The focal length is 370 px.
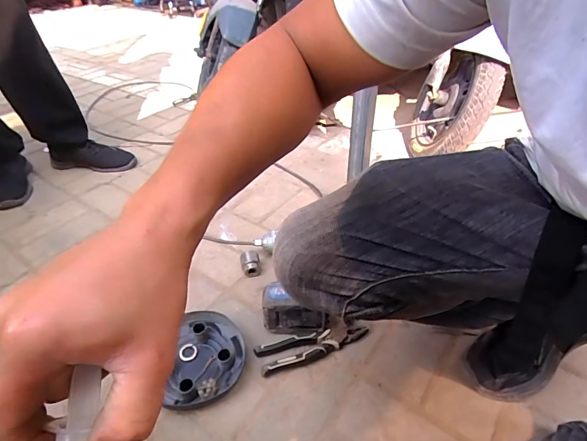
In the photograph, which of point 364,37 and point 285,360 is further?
point 285,360

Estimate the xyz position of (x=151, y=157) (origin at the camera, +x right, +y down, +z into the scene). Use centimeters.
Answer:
(-44.8, -19.9, 117.9)

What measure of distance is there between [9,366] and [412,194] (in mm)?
381

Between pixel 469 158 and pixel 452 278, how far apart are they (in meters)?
0.147

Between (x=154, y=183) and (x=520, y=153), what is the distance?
1.434 ft

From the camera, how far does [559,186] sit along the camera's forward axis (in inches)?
13.84

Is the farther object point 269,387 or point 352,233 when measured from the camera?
point 269,387

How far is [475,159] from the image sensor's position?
44.0cm

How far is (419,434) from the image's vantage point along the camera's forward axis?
1.699ft

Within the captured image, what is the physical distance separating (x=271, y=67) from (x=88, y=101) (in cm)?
159.4

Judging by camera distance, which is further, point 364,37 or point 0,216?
point 0,216

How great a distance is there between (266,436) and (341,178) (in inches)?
28.07

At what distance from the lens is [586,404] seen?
0.540 m

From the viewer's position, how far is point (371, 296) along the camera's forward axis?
41.0 cm

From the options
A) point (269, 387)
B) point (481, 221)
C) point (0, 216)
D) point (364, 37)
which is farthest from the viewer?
point (0, 216)

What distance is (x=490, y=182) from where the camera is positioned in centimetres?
42.1

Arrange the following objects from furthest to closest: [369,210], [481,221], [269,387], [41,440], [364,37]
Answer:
[269,387]
[369,210]
[481,221]
[364,37]
[41,440]

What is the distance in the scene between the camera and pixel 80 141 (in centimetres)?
106.3

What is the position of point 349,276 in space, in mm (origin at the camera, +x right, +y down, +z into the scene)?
(62, 61, 408)

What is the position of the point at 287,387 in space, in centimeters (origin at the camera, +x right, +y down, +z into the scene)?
(-0.9, 26.3, 58.7)

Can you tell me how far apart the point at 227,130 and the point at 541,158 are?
357 millimetres

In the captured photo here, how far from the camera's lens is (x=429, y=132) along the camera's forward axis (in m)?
1.071

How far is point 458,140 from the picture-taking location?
906mm
